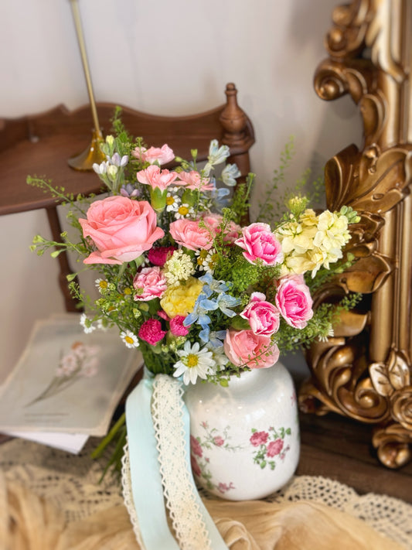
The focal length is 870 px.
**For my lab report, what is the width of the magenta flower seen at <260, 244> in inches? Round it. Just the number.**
2

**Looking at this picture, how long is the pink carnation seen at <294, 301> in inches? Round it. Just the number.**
2

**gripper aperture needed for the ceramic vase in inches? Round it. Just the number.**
4

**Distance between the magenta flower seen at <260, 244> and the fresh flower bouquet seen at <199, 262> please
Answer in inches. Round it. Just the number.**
3

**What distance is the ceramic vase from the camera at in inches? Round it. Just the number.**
34

